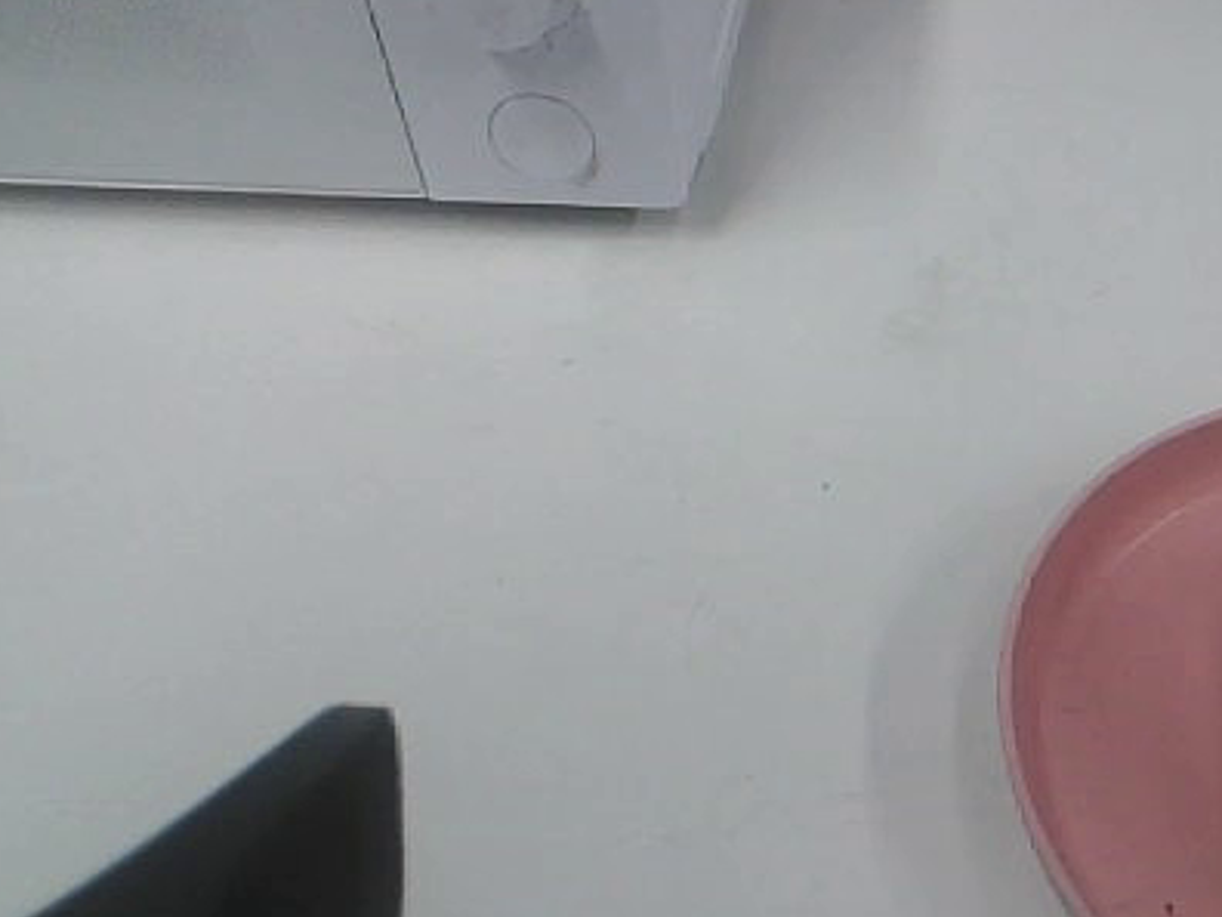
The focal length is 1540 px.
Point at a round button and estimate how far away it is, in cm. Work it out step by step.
Position in the image: (541, 137)
Edges: (492, 138), (594, 138)
Apparent span = 594 - 492 = 102 px
Real span ≈ 3.4 cm
Depth = focal length * real span / apparent span = 1540 * 3.4 / 102 = 51.3 cm
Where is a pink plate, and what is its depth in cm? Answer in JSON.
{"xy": [1152, 649], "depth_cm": 40.8}
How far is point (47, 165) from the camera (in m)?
0.53
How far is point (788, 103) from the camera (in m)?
0.58
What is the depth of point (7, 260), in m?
0.54
